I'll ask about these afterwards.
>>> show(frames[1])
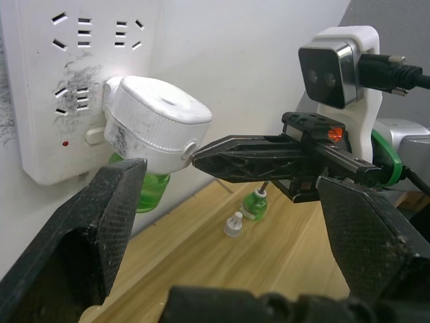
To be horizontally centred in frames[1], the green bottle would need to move right.
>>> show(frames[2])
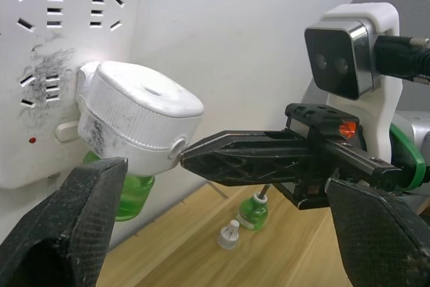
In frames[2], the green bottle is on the left.
